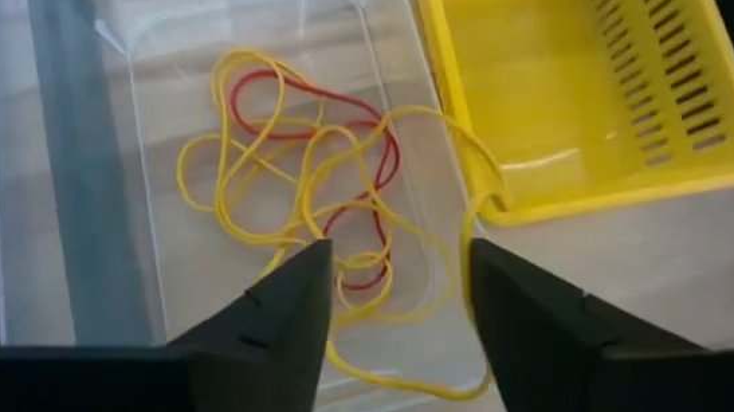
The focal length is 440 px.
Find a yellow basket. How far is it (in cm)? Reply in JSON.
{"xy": [591, 78], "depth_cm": 21.8}
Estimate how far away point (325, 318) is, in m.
0.092
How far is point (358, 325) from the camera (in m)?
0.188
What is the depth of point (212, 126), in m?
0.206
